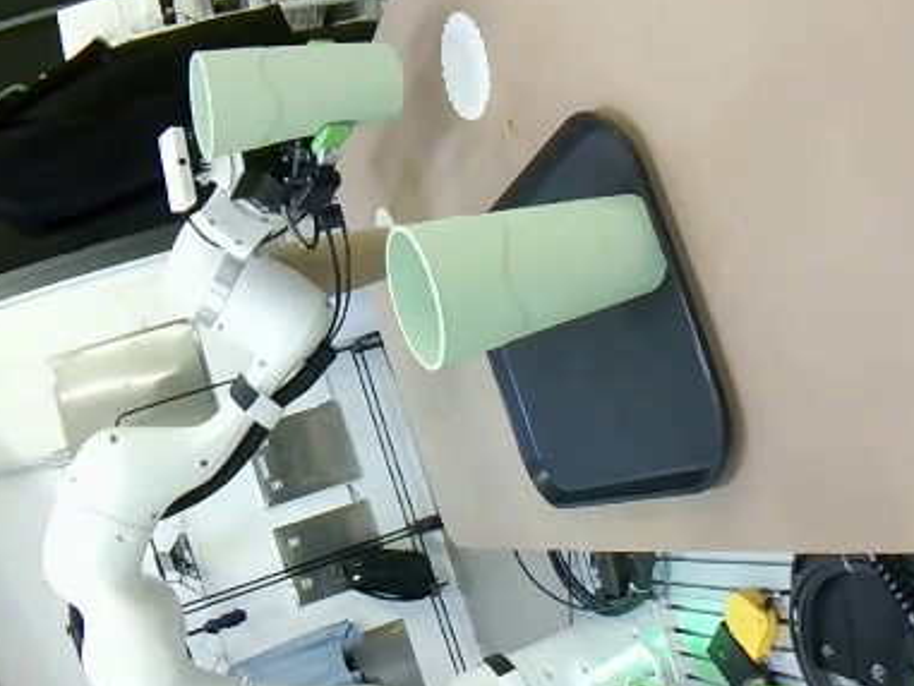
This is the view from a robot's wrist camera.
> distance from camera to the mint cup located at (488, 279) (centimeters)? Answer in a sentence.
The distance from the camera to the mint cup located at (488, 279) is 47.4 centimeters.
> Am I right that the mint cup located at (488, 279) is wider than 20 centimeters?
Nope
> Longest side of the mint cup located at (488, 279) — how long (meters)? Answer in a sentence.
Measured end to end, the mint cup located at (488, 279) is approximately 0.167 meters.
